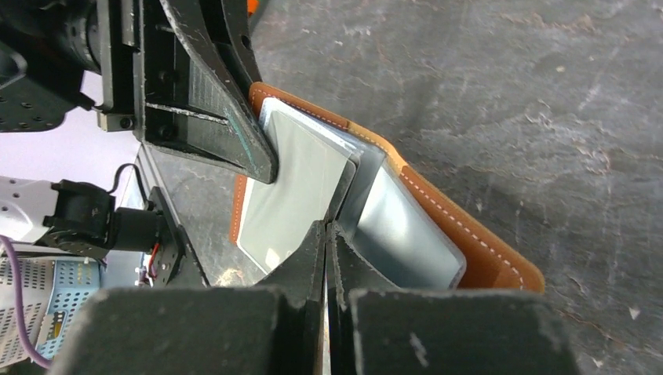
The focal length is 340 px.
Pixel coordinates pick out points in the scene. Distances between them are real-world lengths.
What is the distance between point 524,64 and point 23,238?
511 millimetres

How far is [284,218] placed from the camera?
0.557ft

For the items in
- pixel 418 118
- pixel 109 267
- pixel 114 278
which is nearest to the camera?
pixel 418 118

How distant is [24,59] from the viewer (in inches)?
8.40

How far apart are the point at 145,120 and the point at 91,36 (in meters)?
0.067

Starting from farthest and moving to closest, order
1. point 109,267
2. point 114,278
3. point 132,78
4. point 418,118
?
point 109,267 > point 114,278 > point 418,118 > point 132,78

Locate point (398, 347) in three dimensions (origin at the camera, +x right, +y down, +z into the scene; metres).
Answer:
(0.006, 0.015, 0.031)

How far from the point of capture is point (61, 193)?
41.2cm

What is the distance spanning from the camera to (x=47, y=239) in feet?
1.300

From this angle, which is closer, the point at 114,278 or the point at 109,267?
the point at 114,278

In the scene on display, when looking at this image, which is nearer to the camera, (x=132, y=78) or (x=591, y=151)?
(x=591, y=151)

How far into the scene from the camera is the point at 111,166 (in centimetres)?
73.0

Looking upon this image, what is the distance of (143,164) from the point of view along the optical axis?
2.266 ft

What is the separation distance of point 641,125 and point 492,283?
0.094 metres

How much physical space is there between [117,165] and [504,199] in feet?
2.609

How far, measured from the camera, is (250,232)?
18.9cm

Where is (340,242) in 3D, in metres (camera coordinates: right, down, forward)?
(0.003, 0.018, 0.112)

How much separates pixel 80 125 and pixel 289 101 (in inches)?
27.56

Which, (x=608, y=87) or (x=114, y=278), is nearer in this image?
(x=608, y=87)

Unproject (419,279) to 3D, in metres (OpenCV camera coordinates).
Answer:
(0.033, 0.035, 0.128)

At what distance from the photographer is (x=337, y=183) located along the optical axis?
14.8 centimetres

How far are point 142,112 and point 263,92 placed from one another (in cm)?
6.7

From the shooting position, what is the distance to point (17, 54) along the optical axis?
211 mm
